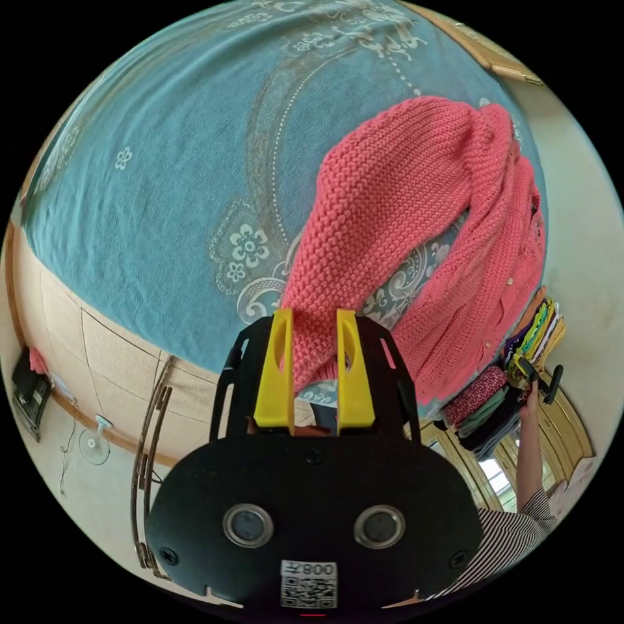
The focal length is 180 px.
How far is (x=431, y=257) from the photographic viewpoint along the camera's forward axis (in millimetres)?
224

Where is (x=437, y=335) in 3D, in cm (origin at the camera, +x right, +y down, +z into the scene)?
(22.8, 3.2, 29.5)

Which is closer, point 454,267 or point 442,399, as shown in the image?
point 454,267

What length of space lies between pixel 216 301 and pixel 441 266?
11.67 inches

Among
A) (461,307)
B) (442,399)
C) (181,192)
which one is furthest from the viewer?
(442,399)

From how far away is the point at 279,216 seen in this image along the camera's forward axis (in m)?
0.154

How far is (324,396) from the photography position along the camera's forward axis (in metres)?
0.312

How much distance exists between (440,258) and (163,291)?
36.5 centimetres

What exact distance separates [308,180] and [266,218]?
0.053 m

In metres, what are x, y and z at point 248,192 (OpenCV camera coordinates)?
(-0.059, -0.112, 0.135)

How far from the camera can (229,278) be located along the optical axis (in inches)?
6.72

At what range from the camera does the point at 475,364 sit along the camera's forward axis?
0.452 meters

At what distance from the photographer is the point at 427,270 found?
234mm

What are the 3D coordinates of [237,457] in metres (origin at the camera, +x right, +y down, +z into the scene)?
(-0.025, 0.044, 0.045)

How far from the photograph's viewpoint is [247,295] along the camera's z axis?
18.6cm

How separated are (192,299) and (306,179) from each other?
0.550 ft

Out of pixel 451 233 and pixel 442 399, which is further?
pixel 442 399

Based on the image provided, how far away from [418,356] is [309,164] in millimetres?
343

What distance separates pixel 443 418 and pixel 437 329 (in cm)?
72.5

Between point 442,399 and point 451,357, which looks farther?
point 442,399

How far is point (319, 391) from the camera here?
0.300 metres

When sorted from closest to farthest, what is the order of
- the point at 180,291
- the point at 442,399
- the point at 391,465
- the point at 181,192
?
the point at 391,465 → the point at 181,192 → the point at 180,291 → the point at 442,399

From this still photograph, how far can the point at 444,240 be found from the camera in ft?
0.702
